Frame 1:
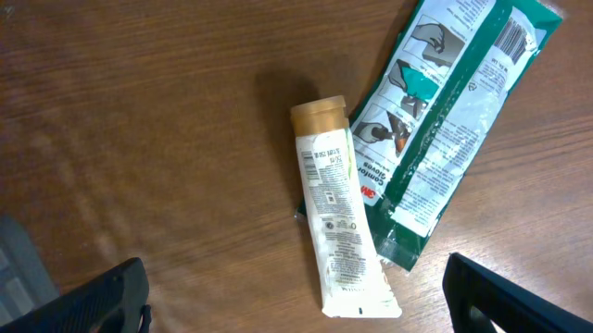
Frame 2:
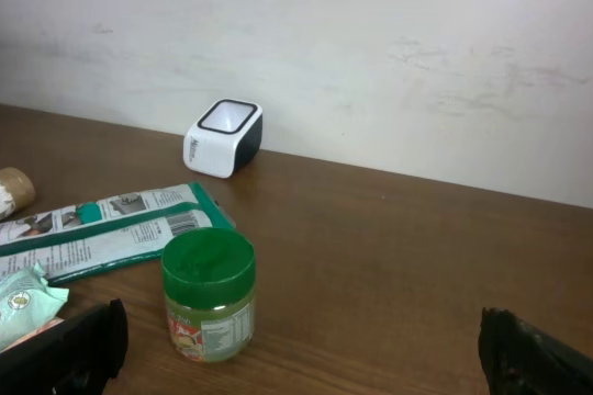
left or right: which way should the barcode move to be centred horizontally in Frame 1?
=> Left.
